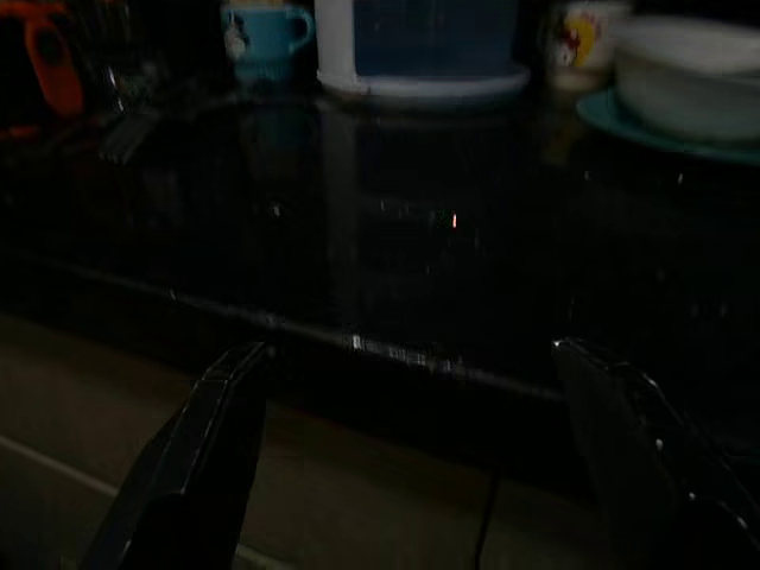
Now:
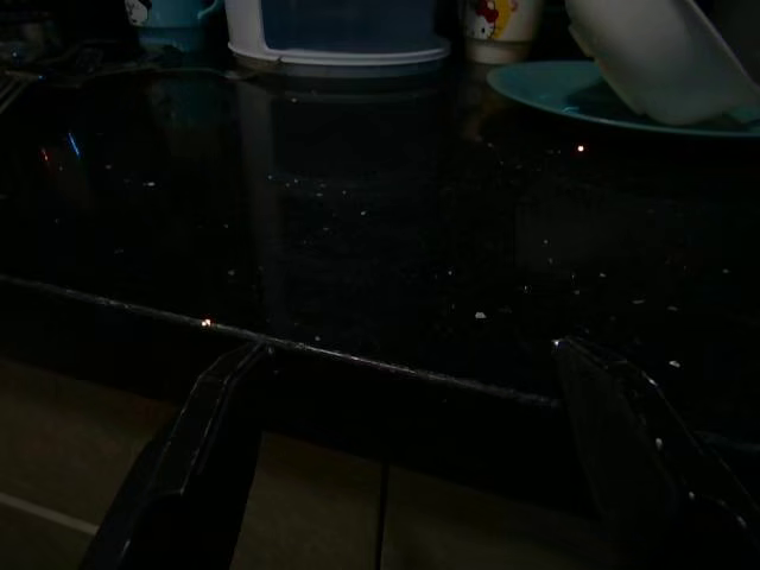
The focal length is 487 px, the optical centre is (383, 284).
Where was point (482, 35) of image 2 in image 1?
[564, 62]
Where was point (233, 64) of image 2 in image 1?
[321, 93]
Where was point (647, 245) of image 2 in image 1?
[753, 279]
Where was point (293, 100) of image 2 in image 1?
[378, 127]
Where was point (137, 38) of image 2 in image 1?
[233, 71]
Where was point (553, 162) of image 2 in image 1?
[646, 192]
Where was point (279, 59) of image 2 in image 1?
[368, 90]
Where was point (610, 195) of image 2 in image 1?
[709, 227]
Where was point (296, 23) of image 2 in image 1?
[383, 55]
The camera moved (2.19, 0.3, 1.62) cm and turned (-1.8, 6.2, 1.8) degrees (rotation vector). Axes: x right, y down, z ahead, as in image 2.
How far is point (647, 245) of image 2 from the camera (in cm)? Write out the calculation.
Same point in image 1: (753, 279)
Lens distortion: small
With the camera's turn undone = (753, 279) rotated by (1.8, -6.2, -1.8) degrees = (676, 255)
Shift in x = 676 − 647 = 29 px
Pixels from centre = 676 − 383 = 293 px
Depth = (focal length × move right − pixels from centre × move ahead) ÷ shift = (487 × 2.19 − 293 × 1.62) ÷ 29 = (1066.53 − 474.66) ÷ 29 = 591.87 ÷ 29 = 20.4 cm
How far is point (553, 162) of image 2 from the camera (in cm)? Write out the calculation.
Same point in image 1: (646, 192)
Lens distortion: small
With the camera's turn undone = (646, 192) rotated by (1.8, -6.2, -1.8) degrees = (580, 174)
Shift in x = 580 − 553 = 27 px
Pixels from centre = 580 − 383 = 197 px
Depth = (focal length × move right − pixels from centre × move ahead) ÷ shift = (487 × 2.19 − 197 × 1.62) ÷ 27 = (1066.53 − 319.14) ÷ 27 = 747.39 ÷ 27 = 27.7 cm
